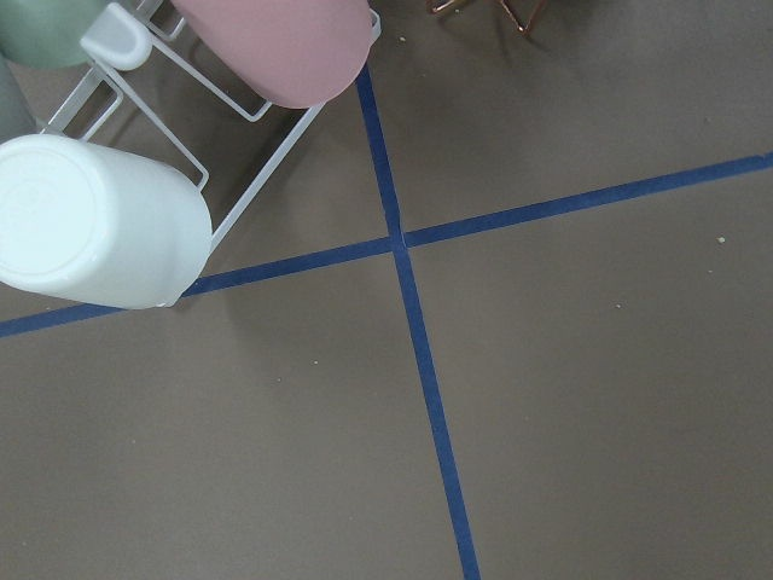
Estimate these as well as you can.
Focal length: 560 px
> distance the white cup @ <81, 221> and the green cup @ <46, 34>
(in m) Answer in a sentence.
The actual distance between the white cup @ <81, 221> and the green cup @ <46, 34> is close to 0.125 m.
